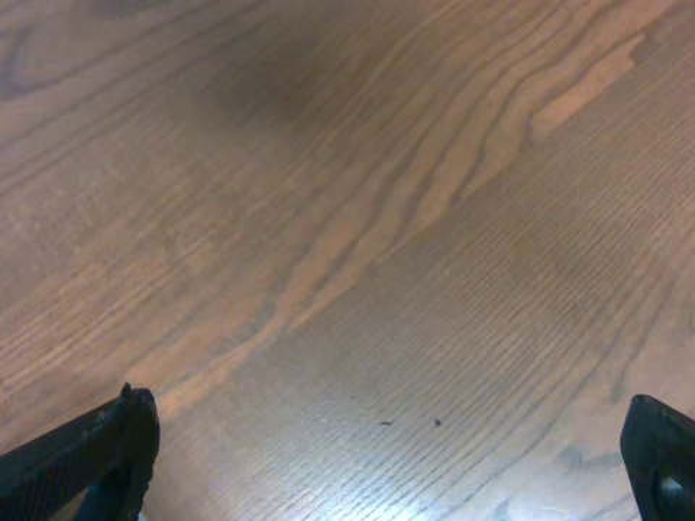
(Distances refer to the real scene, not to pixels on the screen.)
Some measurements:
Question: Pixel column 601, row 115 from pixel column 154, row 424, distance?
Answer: Just about 355 mm.

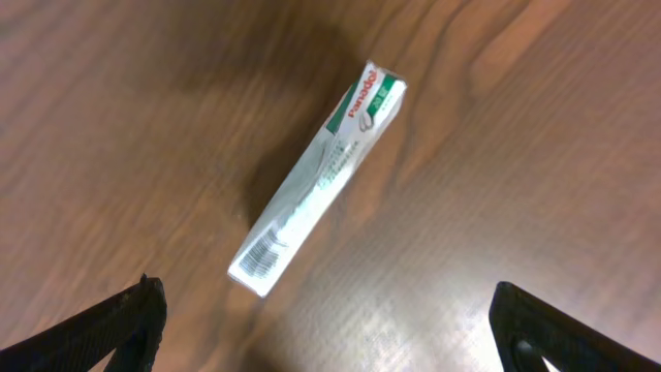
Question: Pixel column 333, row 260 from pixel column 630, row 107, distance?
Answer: Just about 190 mm.

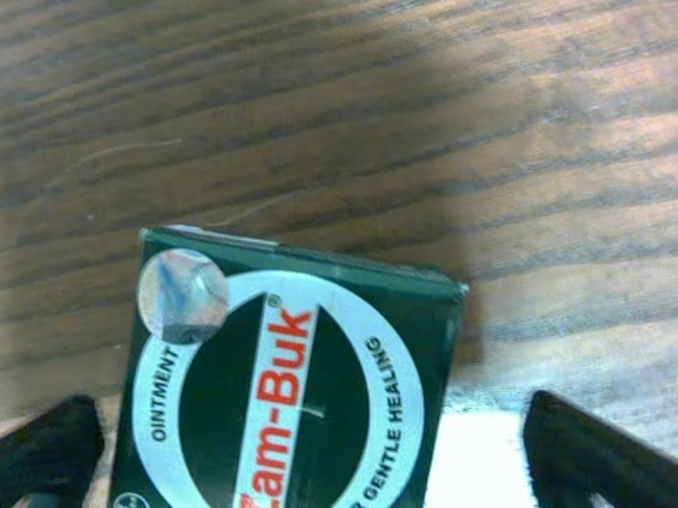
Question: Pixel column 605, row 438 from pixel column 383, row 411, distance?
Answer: Just about 35 mm.

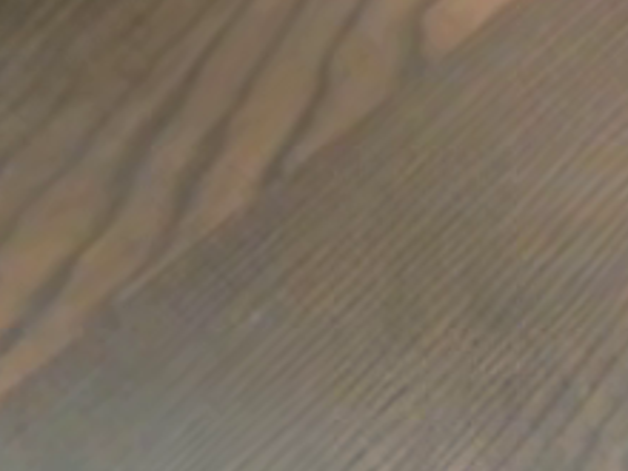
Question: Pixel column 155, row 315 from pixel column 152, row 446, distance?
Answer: Just about 46 mm.

